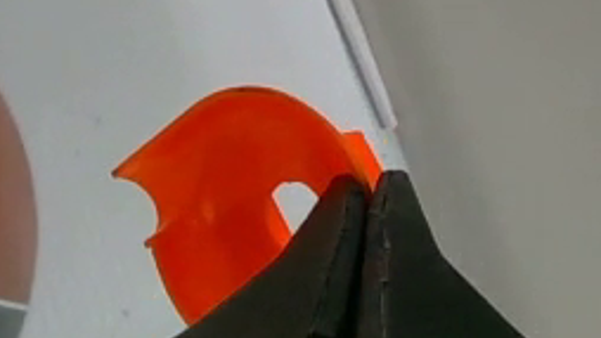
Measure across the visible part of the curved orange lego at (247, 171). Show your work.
Real size: about 3.7 cm
Edges: (150, 246), (321, 116)
Size in pixels = sqrt((321 - 150)^2 + (246 - 116)^2) = 215 px
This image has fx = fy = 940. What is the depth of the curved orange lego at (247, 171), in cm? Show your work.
Depth = focal length * real size / size in pixels = 940 * 3.7 / 215 = 16.2 cm
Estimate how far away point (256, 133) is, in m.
0.158
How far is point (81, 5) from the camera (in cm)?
37.7
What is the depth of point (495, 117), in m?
0.479
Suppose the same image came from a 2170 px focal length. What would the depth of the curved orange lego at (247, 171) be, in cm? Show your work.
Depth = focal length * real size / size in pixels = 2170 * 3.7 / 215 = 37.3 cm
